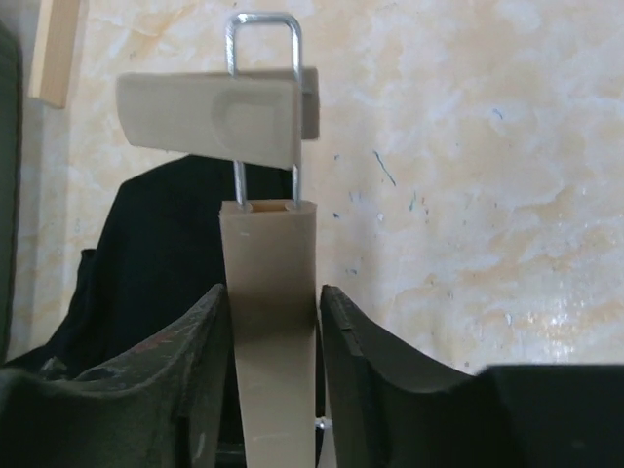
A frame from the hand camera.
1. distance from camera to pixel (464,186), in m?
0.233
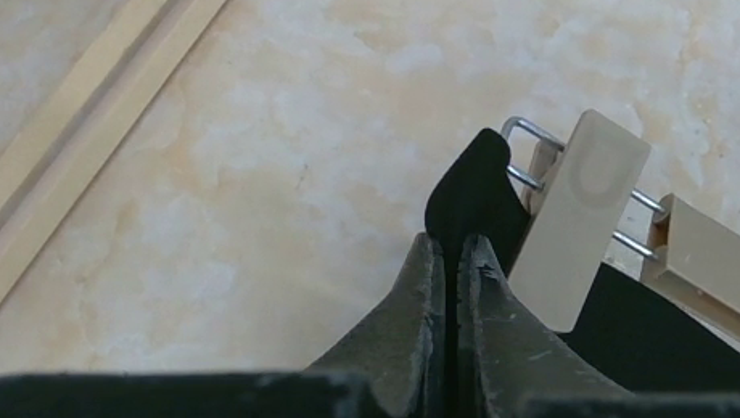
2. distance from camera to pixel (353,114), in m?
0.309
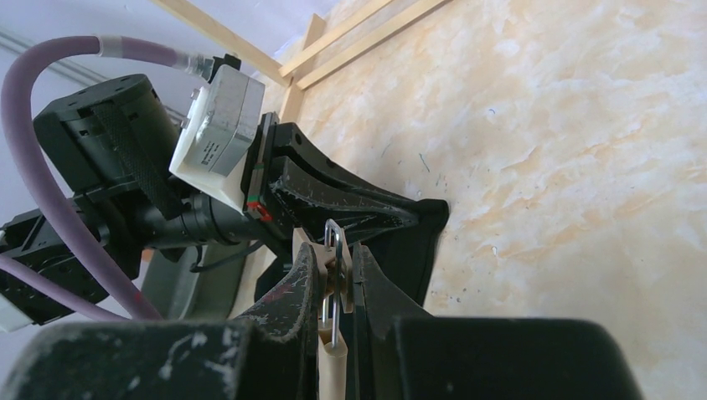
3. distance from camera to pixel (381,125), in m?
0.371
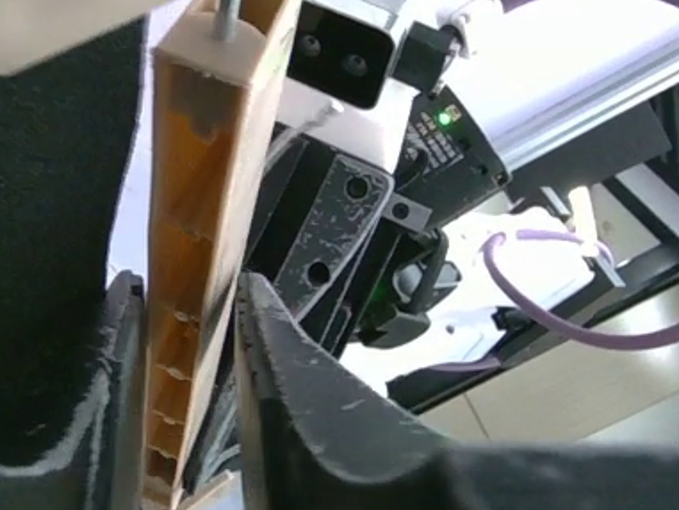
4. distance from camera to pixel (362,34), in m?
0.261
